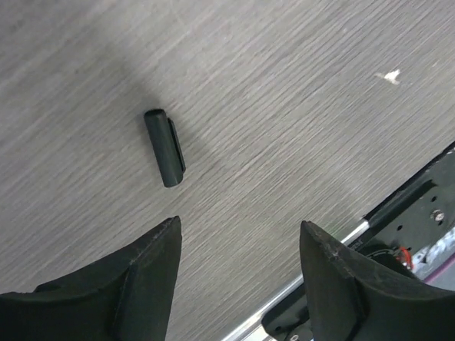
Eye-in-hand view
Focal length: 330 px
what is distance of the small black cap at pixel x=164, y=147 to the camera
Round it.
0.18 meters
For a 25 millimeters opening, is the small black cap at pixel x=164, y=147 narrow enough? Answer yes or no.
yes
